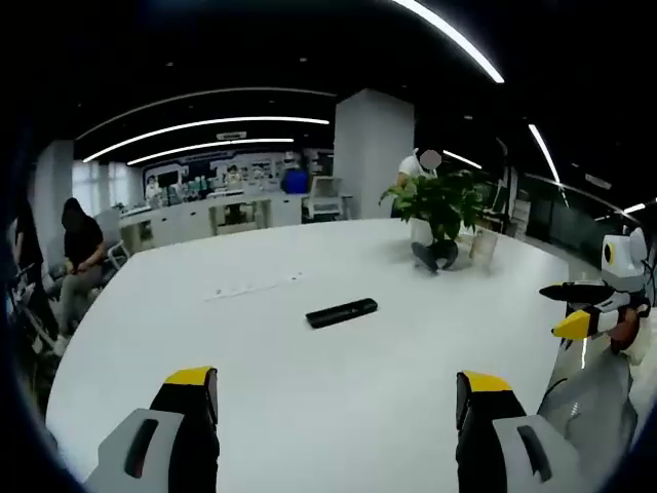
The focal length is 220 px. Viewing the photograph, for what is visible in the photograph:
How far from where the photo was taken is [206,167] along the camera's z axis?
3.756 m

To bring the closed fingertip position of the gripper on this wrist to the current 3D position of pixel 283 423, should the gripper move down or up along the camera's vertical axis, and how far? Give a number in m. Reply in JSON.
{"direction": "down", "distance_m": 0.147}

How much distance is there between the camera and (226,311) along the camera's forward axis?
1.343 feet

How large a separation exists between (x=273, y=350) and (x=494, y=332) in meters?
0.440

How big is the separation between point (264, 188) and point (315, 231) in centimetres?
232.3

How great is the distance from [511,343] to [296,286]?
519mm

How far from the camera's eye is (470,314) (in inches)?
16.66

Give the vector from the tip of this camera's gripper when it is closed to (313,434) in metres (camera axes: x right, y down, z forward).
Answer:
(-0.028, 0.153, 0.072)

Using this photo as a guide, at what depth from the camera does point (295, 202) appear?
254.0 cm

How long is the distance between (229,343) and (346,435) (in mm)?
247

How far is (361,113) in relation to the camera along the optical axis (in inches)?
94.01

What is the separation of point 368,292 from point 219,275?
1.365 feet

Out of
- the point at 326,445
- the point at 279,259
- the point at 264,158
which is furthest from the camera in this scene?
the point at 264,158

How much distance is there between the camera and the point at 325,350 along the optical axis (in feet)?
1.104

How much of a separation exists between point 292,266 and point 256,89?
318.7 cm

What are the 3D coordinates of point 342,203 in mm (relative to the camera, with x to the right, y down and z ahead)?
(42, -775, 2809)

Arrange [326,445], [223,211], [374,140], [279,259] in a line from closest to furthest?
1. [326,445]
2. [279,259]
3. [374,140]
4. [223,211]

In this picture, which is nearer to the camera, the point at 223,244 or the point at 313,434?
the point at 313,434

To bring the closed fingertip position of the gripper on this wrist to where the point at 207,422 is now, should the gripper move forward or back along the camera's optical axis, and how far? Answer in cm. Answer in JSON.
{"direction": "back", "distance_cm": 6.7}

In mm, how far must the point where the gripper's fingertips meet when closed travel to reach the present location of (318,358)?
221

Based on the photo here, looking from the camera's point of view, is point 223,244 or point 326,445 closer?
point 326,445

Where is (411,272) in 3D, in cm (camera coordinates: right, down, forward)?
(21.3, 3.0, 62.2)

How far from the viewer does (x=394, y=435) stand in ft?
0.637

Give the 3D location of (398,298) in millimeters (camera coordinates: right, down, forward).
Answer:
(139, 83, 490)

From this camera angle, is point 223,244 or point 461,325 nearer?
point 461,325

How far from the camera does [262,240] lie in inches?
33.48

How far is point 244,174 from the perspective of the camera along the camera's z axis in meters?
4.115
